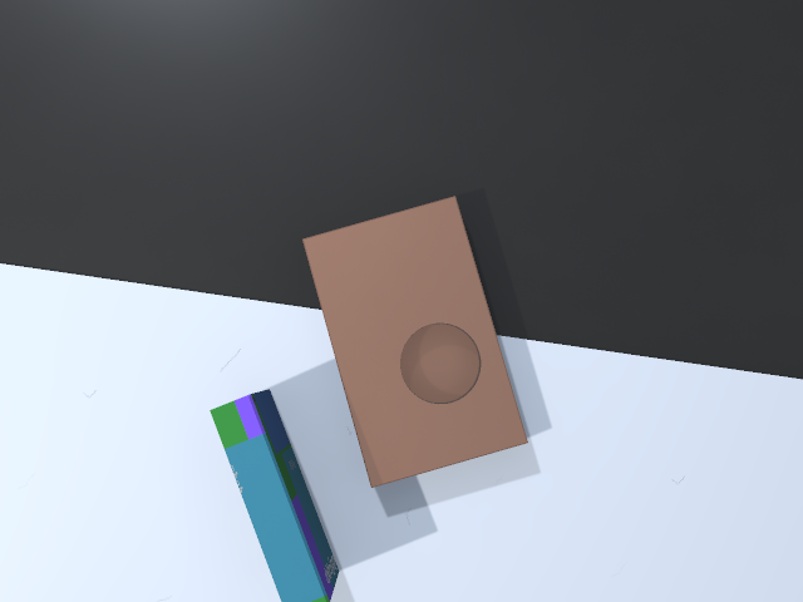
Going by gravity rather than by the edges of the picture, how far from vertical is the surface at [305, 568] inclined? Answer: 89 degrees
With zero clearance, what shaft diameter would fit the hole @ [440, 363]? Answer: 3 centimeters
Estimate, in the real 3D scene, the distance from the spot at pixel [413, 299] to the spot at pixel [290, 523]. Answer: 9 centimeters
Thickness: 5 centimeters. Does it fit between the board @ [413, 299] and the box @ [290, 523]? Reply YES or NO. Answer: NO
